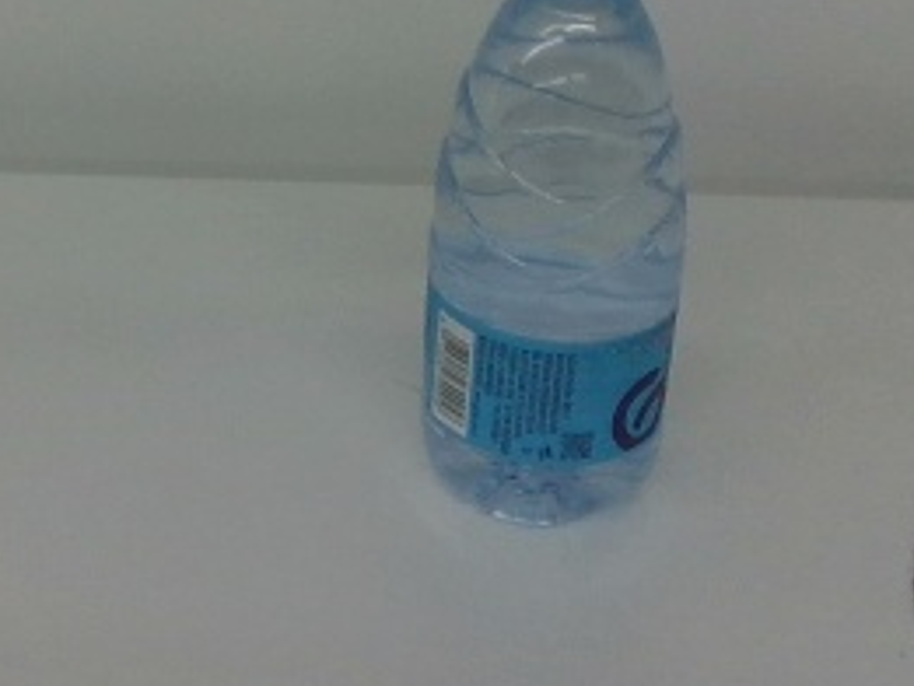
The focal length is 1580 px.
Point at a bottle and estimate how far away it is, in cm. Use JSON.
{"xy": [558, 232], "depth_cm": 37.0}
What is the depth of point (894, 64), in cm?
64.4
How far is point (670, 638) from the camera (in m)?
0.396
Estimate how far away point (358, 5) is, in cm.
64.2
